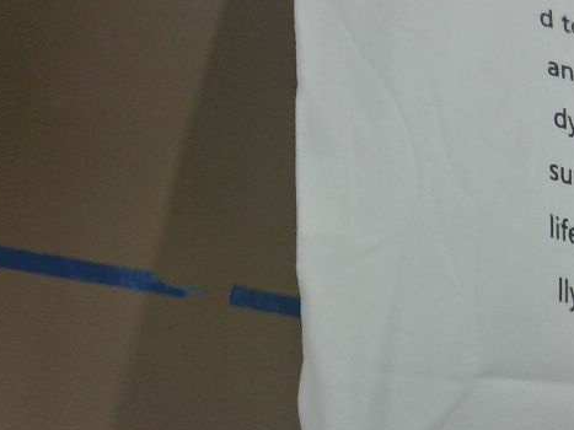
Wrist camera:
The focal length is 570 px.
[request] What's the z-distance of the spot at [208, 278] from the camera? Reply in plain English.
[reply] The spot at [208, 278] appears at a camera distance of 28.2 cm.
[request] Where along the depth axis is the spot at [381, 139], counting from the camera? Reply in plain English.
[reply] The camera sees the spot at [381, 139] at a depth of 21.6 cm.
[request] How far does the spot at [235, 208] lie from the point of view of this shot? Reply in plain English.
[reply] Along the camera's viewing axis, the spot at [235, 208] is 28.1 cm out.
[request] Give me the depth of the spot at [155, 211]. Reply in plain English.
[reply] From where the picture was taken, the spot at [155, 211] is about 27.4 cm away.
